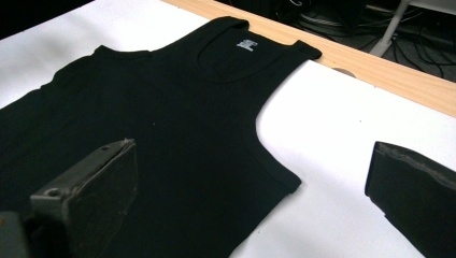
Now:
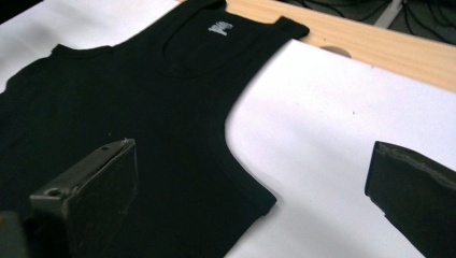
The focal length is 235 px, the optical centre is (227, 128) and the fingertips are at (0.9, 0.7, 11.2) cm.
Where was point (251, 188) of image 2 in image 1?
[280, 171]
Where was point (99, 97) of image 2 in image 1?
[142, 93]
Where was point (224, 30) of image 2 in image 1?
[250, 47]
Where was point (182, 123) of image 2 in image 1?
[218, 119]
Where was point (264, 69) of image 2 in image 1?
[286, 81]
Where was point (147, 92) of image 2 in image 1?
[186, 92]
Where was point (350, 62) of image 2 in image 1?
[356, 82]
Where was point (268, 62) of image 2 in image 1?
[289, 76]
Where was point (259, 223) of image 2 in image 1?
[287, 198]
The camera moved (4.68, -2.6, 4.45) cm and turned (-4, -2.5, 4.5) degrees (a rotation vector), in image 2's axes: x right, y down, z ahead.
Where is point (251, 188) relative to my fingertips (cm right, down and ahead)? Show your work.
Same point in image 1: (280, 171)
Lens distortion: small
Without the rotation = (280, 171) rotated by (4, 2.5, -4.5) degrees = (293, 150)
Disparity in x = 293 - 251 = 42 px
Pixels from centre = 293 - 227 = 66 px
Depth = (focal length × move right - pixels from centre × move ahead) / disparity = (235 × 4.68 - 66 × 4.45) / 42 = (1099.8 - 293.7) / 42 = 806.1 / 42 = 19.2 cm
Right of the camera = (x - centre x) × depth / focal length = (251 - 227) × 19.2 / 235 = 2.0 cm
Down from the camera = (y - centre y) × depth / focal length = (188 - 128) × 19.2 / 235 = 4.9 cm
From the fingertips = (right, down, depth) - fingertips = (2.0, 4.9, 19.2) - (0.9, 0.7, 11.2) = (1.1, 4.2, 8.0) cm
Would closing now pinch that exact spot? no
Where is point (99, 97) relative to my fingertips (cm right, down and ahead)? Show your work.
Same point in image 1: (142, 93)
Lens distortion: small
Without the rotation = (142, 93) rotated by (4, 2.5, -4.5) degrees = (149, 83)
Disparity in x = 149 - 99 = 50 px
Pixels from centre = 149 - 227 = -78 px
Depth = (focal length × move right - pixels from centre × move ahead) / disparity = (235 × 4.68 - (-78) × 4.45) / 50 = (1099.8 - (-347.1)) / 50 = 1446.9 / 50 = 28.9 cm
Right of the camera ≈ -15.9 cm
Down from the camera ≈ -3.9 cm
From the fingertips = (right, down, depth) - fingertips = (-15.9, -3.9, 28.9) - (0.9, 0.7, 11.2) = (-16.8, -4.6, 17.7) cm
Would closing now pinch that exact spot? no
